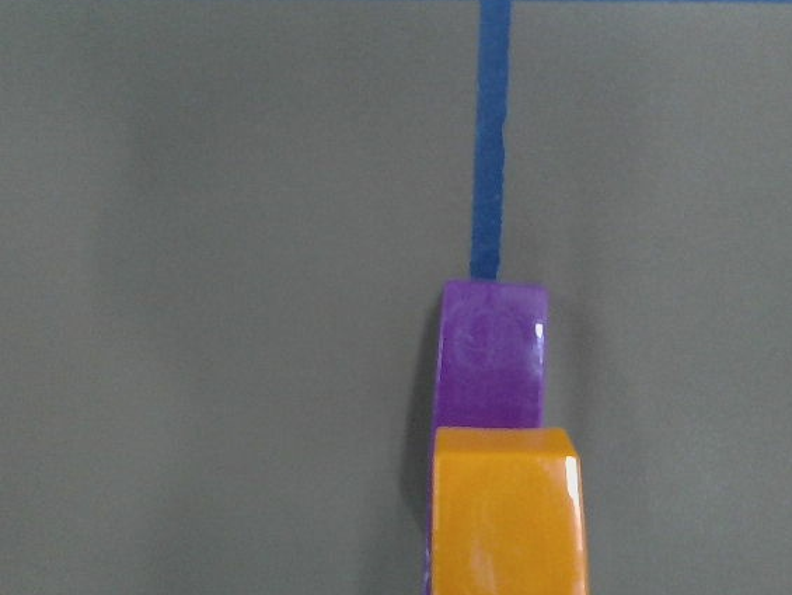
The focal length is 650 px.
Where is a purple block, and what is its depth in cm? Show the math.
Location: (491, 366)
Opposite edges: (438, 356), (542, 361)
Apparent size = sqrt((542 - 438)^2 + (361 - 356)^2) = 104 px
Actual size: about 3.0 cm
Depth = focal length * actual size / apparent size = 650 * 3.0 / 104 = 18.8 cm
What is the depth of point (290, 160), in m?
0.212
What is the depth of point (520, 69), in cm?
20.5
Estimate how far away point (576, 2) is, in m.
0.203
